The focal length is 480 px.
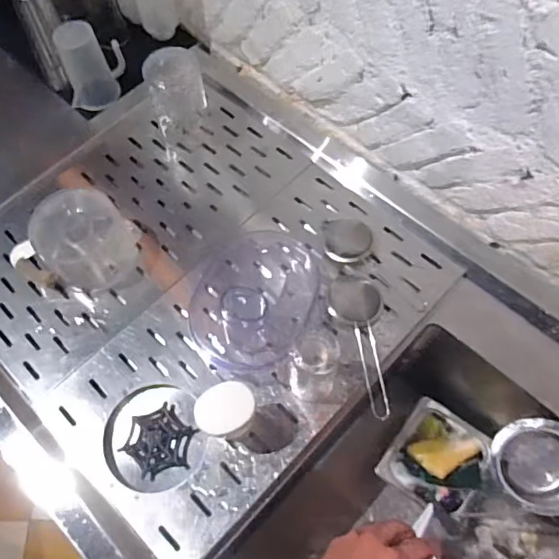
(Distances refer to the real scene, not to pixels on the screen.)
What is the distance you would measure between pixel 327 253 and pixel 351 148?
27.3cm

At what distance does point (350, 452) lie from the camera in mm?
923

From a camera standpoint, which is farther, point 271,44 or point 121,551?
point 271,44

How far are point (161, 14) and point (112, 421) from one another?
0.792m

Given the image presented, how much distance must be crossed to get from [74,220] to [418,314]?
1.771 feet

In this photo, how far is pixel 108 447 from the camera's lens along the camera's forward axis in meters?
0.646

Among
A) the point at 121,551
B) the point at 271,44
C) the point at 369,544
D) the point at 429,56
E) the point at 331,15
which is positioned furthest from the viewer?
the point at 271,44

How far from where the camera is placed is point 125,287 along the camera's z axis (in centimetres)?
75.9

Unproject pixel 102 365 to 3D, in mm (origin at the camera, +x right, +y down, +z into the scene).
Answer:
(-264, 129, 696)

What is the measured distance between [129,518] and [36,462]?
0.503ft

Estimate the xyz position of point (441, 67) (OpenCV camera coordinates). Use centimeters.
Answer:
(22.0, -29.0, 69.4)

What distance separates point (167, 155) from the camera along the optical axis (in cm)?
87.6

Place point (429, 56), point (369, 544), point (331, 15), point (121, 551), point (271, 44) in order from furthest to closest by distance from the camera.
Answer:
point (271, 44) > point (331, 15) > point (429, 56) > point (121, 551) > point (369, 544)

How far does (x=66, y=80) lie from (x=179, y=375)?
0.632 metres

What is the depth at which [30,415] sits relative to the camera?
66.1 centimetres

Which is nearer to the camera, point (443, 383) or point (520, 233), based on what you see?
point (520, 233)

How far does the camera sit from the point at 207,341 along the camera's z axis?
713 millimetres

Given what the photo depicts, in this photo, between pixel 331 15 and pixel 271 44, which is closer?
pixel 331 15

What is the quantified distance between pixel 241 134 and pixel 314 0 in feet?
0.782

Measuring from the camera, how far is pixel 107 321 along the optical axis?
28.69 inches

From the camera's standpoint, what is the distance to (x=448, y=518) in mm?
792

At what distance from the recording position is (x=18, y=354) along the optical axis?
0.701 meters

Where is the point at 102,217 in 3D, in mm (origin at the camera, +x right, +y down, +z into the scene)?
(-274, -94, 734)
